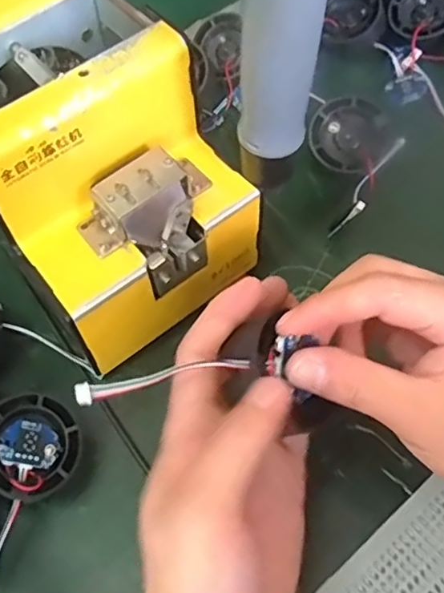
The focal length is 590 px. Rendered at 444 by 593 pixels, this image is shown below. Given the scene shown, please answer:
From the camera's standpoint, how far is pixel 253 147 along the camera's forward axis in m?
0.290

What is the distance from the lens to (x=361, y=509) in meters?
0.309

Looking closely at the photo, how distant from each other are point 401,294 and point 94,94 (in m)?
0.163

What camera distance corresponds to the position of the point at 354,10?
1.546ft

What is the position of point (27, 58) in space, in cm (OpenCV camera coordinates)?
(-10.4, -12.7, 29.9)

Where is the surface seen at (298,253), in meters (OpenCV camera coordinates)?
(0.050, -0.029, 0.392)

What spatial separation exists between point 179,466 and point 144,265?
0.113 metres

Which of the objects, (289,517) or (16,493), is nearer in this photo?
(289,517)

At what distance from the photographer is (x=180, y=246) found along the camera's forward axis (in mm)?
310

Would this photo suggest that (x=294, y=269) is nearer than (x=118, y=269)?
No

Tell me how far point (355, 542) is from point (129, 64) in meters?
0.258

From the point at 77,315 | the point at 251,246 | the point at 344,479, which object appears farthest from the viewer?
the point at 251,246

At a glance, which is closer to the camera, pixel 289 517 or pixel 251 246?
pixel 289 517

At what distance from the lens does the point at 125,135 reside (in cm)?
30.5

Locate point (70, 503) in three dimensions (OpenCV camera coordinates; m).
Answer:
(-0.080, 0.109, 0.312)

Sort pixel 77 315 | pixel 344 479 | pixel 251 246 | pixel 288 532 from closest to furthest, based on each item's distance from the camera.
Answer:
pixel 288 532 → pixel 77 315 → pixel 344 479 → pixel 251 246

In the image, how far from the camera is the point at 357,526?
305mm

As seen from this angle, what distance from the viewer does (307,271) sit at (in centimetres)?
37.9

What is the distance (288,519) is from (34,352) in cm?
19.3

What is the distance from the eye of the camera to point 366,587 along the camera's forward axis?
0.293 meters

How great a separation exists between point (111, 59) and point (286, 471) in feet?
0.683

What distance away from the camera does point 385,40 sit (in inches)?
18.68
